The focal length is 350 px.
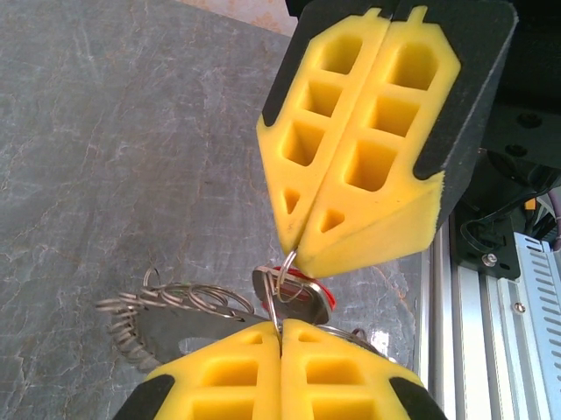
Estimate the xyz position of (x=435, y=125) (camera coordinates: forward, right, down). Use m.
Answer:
(0.073, 0.034, -0.018)

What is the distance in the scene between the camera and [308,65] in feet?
0.298

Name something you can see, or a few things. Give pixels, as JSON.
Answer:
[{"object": "keyring", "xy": [166, 319]}]

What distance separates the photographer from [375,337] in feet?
0.954

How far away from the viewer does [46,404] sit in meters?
0.225

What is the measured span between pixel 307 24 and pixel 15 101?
0.424 metres

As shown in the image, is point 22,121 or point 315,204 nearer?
point 315,204

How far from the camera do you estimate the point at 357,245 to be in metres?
0.083

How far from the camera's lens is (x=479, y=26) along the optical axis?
7.2cm

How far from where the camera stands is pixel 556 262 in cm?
37.7

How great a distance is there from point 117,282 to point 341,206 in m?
0.255

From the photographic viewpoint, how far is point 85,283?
27.7 cm

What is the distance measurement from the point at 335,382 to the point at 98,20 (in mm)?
609

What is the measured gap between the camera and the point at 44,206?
1.021 feet

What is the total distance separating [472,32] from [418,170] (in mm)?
31

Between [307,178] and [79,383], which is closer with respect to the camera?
[307,178]

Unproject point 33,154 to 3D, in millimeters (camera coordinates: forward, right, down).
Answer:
(344, -244, -57)

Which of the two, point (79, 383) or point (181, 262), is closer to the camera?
point (79, 383)
